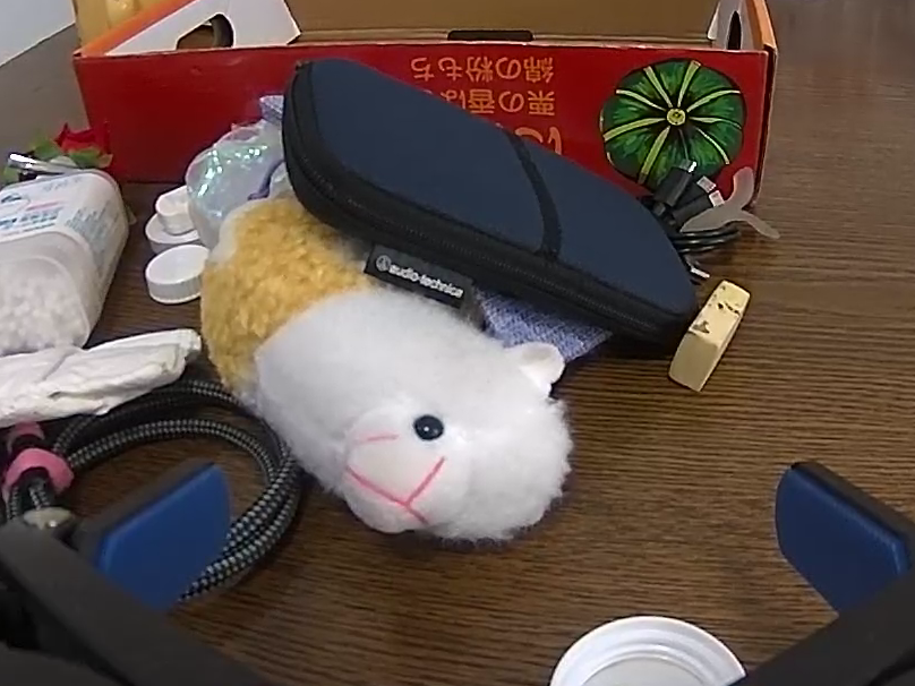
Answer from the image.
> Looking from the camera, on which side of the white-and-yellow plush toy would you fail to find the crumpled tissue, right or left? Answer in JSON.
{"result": "right"}
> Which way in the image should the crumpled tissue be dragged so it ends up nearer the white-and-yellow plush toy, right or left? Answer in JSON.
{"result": "right"}
